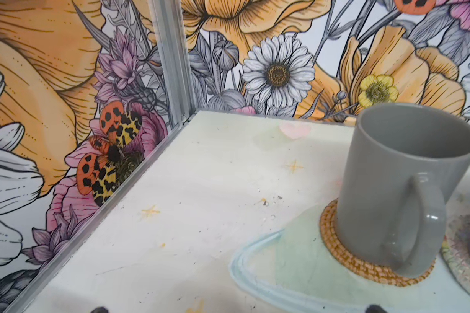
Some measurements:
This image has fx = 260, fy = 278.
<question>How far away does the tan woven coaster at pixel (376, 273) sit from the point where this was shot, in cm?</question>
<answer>Approximately 23.3 centimeters</answer>
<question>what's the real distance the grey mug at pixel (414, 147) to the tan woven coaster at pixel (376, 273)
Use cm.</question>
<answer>Approximately 11.0 centimeters</answer>
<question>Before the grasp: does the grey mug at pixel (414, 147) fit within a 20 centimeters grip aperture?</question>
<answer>Yes</answer>
